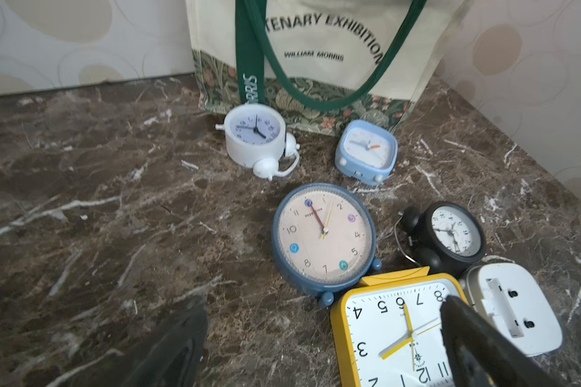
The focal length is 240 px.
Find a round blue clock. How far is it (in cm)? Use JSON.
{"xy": [323, 224], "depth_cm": 28.7}
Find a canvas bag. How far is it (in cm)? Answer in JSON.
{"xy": [320, 40], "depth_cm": 29.0}
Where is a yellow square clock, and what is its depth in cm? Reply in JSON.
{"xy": [386, 324], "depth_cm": 24.1}
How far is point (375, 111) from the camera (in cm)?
38.1
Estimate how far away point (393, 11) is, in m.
0.259
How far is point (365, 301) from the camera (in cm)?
24.8
